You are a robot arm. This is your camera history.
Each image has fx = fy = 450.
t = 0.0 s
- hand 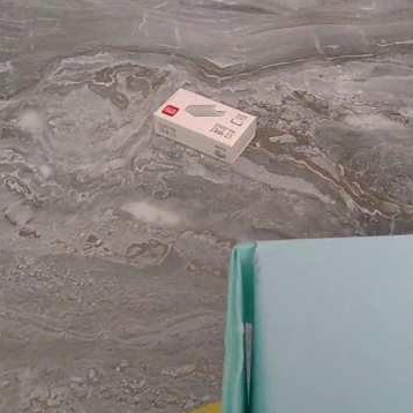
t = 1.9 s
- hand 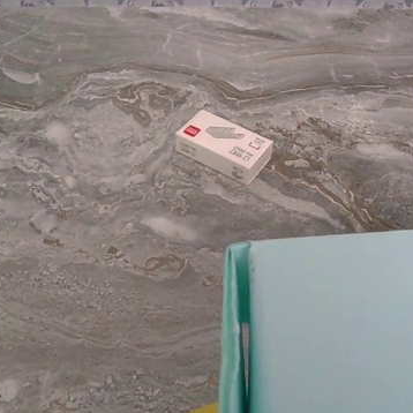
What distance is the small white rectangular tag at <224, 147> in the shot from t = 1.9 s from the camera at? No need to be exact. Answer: ~28 cm
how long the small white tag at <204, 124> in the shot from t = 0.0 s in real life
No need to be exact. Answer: ~6 cm
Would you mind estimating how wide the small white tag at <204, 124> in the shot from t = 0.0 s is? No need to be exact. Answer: ~3 cm
